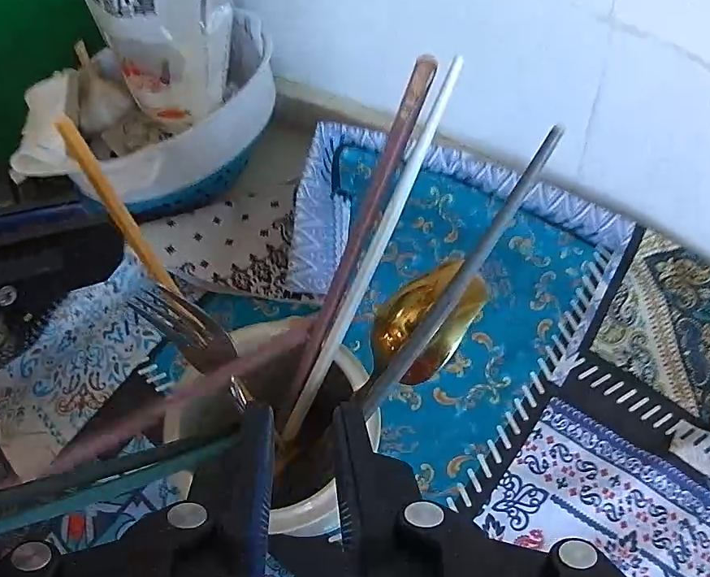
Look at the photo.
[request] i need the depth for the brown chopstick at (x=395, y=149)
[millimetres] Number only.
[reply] 167
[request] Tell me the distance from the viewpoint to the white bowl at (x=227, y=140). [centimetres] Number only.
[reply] 32.1
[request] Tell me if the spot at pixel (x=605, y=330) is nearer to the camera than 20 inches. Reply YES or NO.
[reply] YES
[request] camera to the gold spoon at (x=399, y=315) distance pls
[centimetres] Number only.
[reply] 17.5
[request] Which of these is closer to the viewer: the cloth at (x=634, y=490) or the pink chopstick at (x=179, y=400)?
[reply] pink chopstick
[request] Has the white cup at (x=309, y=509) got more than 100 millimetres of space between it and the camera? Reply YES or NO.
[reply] YES
